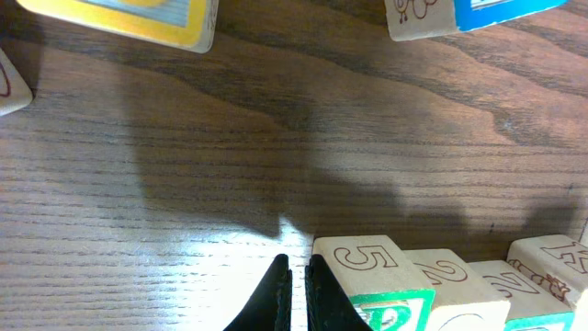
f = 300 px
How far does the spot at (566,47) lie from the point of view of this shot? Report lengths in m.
0.105 metres
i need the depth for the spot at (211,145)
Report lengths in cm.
9.1 centimetres
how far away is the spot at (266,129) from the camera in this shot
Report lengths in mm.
93 millimetres
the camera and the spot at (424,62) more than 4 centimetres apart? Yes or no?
Yes
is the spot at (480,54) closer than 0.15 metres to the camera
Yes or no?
Yes
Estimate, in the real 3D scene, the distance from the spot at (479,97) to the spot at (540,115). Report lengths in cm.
3.0 centimetres
